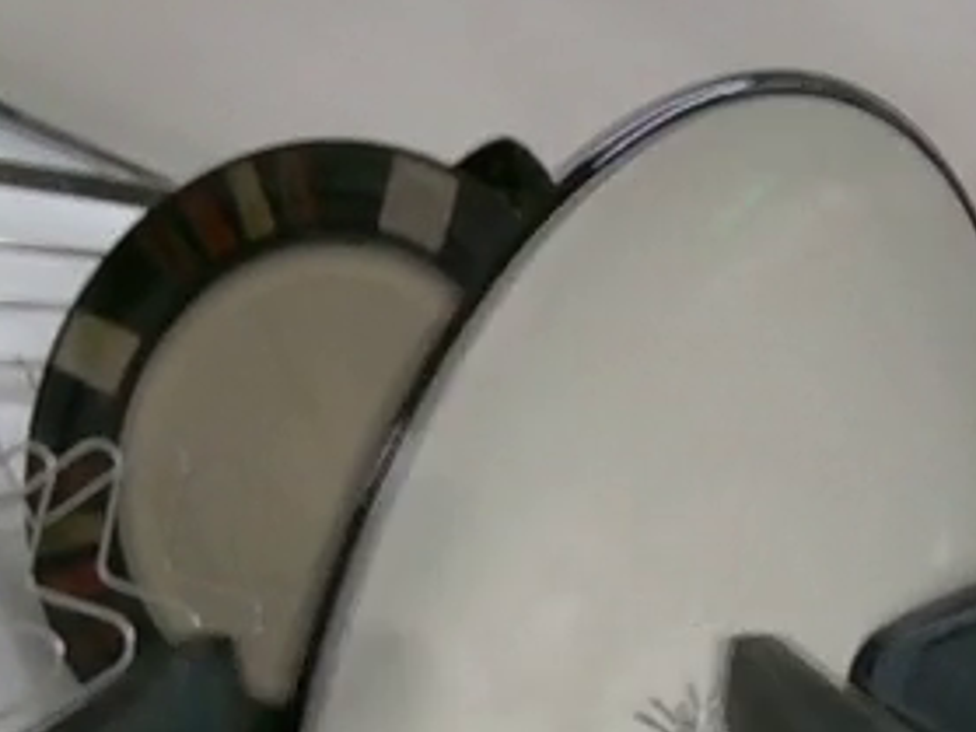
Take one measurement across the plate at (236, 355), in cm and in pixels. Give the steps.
True size ~ 21.4 cm
Edges: (93, 677), (362, 142)
Apparent size = sqrt((362 - 93)**2 + (677 - 142)**2) = 599 px
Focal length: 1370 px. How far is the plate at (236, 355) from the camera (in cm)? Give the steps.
Distance = focal length * true size / apparent size = 1370 * 21.4 / 599 = 48.9 cm
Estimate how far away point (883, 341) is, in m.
0.247
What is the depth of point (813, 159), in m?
0.216
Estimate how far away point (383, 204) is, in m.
0.453
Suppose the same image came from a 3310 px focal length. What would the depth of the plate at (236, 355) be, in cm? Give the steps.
Distance = focal length * true size / apparent size = 3310 * 21.4 / 599 = 118.3 cm
